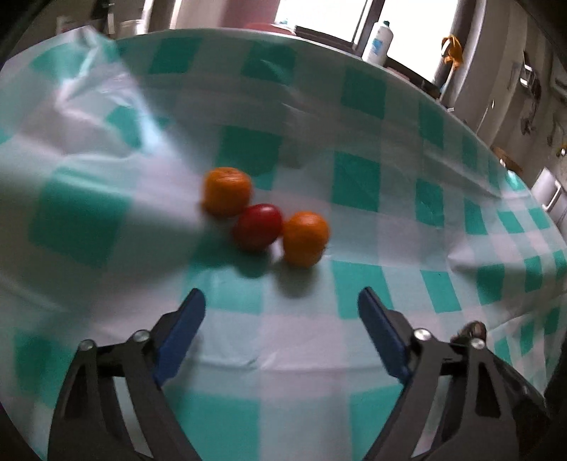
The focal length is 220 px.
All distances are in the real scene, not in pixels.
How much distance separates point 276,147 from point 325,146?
0.051 meters

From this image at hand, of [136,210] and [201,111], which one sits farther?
[201,111]

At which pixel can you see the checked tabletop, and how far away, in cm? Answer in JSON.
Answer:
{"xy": [389, 185], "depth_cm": 22.0}

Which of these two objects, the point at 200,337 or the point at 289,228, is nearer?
the point at 200,337

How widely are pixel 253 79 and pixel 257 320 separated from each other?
0.215m

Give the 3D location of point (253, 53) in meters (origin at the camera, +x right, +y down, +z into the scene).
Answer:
(-0.031, -0.189, 0.170)

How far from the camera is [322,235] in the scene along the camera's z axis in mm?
158

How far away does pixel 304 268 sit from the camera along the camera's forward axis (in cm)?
17.3

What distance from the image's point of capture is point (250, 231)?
15.6 centimetres

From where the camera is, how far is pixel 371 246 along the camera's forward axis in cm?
20.4

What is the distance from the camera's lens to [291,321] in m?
0.139

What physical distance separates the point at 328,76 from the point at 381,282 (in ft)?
0.726

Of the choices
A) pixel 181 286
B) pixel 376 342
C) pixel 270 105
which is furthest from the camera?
pixel 270 105

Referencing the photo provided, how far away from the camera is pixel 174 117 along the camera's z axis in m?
0.171

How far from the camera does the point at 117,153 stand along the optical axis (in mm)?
119

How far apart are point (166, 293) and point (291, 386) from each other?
0.100m

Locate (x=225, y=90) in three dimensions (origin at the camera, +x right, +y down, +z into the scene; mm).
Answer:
(-56, -140, 176)

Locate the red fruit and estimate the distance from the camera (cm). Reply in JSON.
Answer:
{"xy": [257, 226], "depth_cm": 15.6}

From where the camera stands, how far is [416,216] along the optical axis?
0.225m
